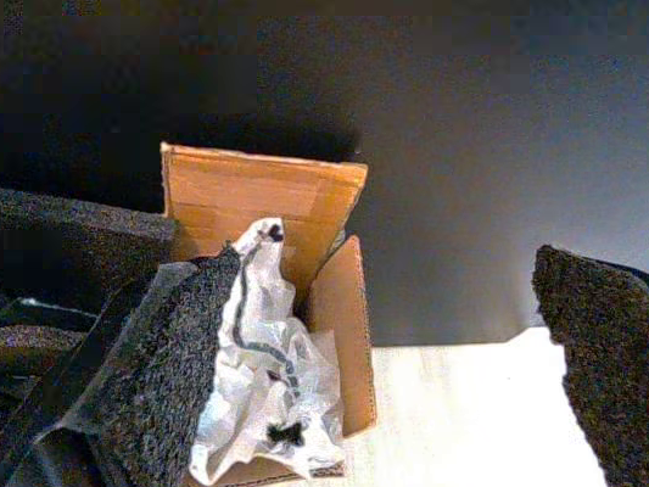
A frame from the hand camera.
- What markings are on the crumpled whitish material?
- Black marks and a curved dark line
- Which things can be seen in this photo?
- An open cardboard box, a crumpled whitish wrapping with black markings, two dark rough-textured gripper fingers, a pale surface and a dark backdrop.
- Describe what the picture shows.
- Dark, rough gripper fingers are near an open brown cardboard box holding crumpled whitish material, on a pale surface against a dark background.
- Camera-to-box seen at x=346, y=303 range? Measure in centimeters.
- 43.7 centimetres.
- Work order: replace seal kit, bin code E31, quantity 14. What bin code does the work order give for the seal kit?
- The bin code for the seal kit is E31.
